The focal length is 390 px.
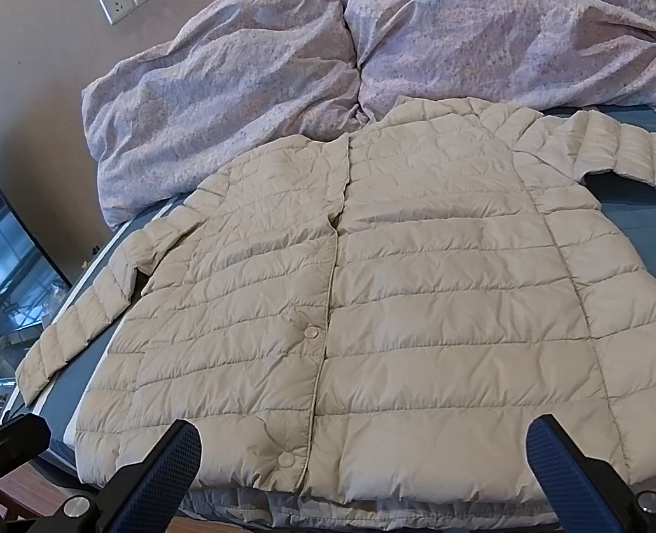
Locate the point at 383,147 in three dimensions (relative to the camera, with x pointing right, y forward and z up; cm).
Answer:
(7.2, 51.6, 16.2)

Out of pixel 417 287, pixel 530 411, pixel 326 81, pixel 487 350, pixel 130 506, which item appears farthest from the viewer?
pixel 326 81

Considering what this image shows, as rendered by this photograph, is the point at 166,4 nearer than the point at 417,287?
No

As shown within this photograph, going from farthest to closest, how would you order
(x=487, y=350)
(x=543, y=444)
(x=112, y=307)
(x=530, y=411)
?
(x=112, y=307) → (x=487, y=350) → (x=530, y=411) → (x=543, y=444)

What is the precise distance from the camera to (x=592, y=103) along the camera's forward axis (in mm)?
469

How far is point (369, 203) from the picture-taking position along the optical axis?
1.323 ft

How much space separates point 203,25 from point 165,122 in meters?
0.207

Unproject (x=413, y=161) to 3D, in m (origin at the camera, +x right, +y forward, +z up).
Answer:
(0.103, 0.465, 0.131)

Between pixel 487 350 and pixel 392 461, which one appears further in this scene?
pixel 487 350

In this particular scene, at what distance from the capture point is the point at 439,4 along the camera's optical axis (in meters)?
0.474

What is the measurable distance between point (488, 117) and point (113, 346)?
22.06 inches

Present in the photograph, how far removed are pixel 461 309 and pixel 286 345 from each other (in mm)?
128

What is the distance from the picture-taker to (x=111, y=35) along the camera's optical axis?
697mm

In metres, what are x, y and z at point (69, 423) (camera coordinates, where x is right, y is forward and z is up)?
(-0.308, 0.362, -0.170)

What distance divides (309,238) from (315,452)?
218mm

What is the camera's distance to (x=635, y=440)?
0.478 feet

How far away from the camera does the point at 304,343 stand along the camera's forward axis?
0.931ft

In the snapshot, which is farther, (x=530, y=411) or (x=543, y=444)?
(x=530, y=411)

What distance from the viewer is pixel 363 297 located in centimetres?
30.3

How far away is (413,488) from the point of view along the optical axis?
0.590 feet

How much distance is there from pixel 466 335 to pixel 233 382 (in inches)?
6.63

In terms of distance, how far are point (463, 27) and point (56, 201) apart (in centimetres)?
120.4

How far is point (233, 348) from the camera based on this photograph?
306 millimetres
